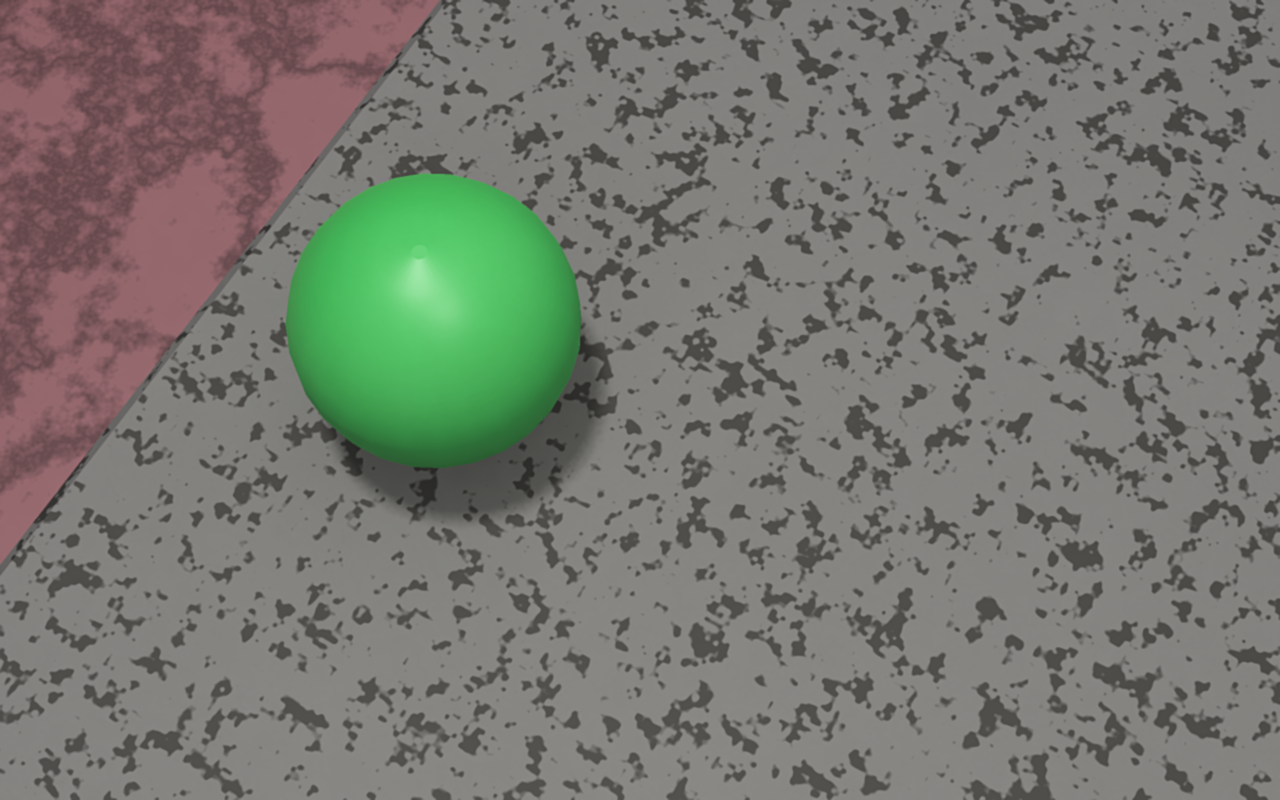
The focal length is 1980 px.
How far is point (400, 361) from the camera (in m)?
0.25
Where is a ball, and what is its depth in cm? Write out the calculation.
Position in the image: (433, 320)
Edge pixels: (286, 321), (580, 321)
Span in pixels = 580 − 286 = 294 px
Actual span ≈ 3.9 cm
Distance from the camera = focal length × actual span / span in pixels = 1980 × 3.9 / 294 = 26.3 cm
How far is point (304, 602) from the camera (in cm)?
27.4
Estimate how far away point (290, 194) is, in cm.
30.2
